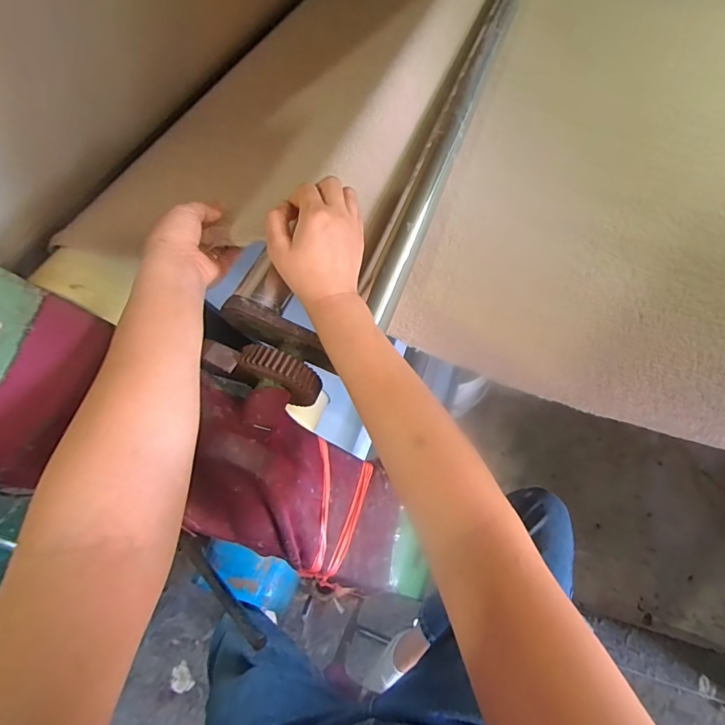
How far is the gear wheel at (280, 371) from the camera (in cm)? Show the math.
Edge pixels: (244, 346), (316, 402)
Physical size ≈ 8.4 cm
Size in the image = √((316 - 244)² + (402 - 346)²) = 91 px
Focal length ≈ 410 px
Depth = focal length × physical size / size in the image = 410 × 8.4 / 91 = 37.8 cm
